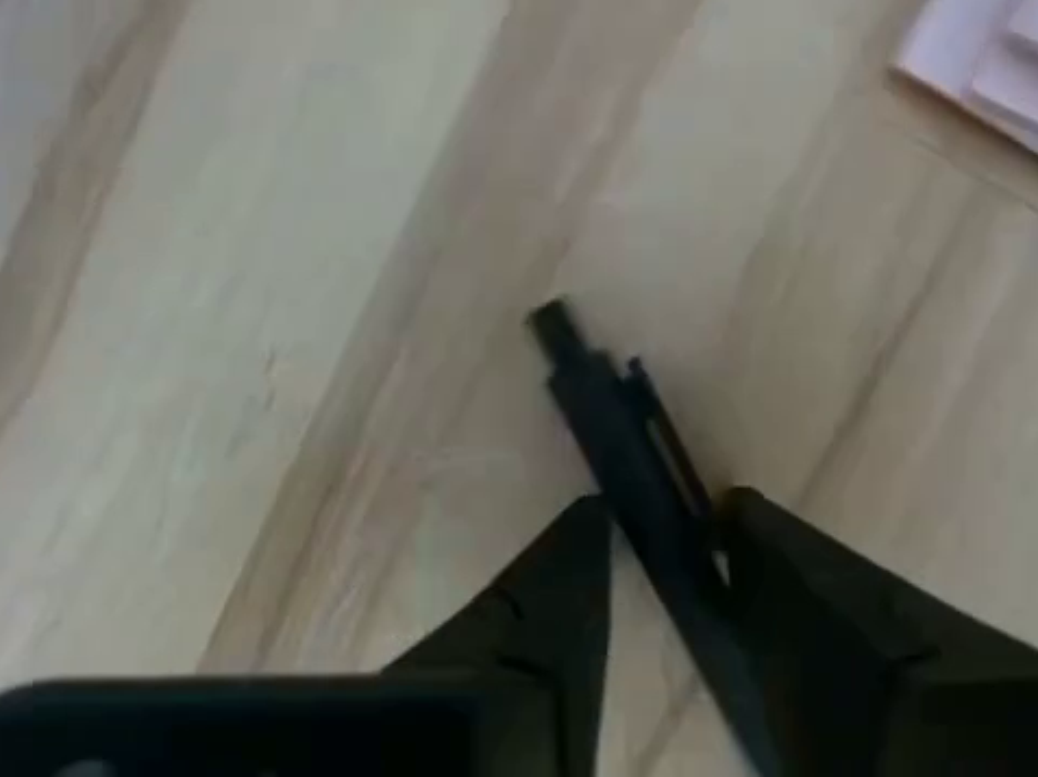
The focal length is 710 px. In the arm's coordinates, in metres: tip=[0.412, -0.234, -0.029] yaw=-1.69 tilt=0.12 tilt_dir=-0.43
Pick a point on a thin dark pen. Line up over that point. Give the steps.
Thin dark pen: pixel (623, 438)
Spot straight below the gripper: (660, 516)
Error right in the image ≈ -0.008 m
Error up in the image ≈ 0.022 m
Image right, in the arm's axes = (cos(yaw), sin(yaw)) = (cos(-1.69), sin(-1.69)) = (-0.119, -0.993)
Image up, in the arm's axes = (-sin(yaw), cos(yaw)) = (0.993, -0.119)
Move = error right × image right + error up × image up = -0.008 × (-0.119, -0.993) + 0.022 × (0.993, -0.119) = (0.023, 0.005) m
Target = tip + move = (0.412, -0.234) + (0.023, 0.005) = (0.435, -0.229) m
Distance to move = √(0.023² + 0.005²) = 0.024 m
Lined up to begin with (within 0.02 m)? 0.024 ≥ 0.02, so no
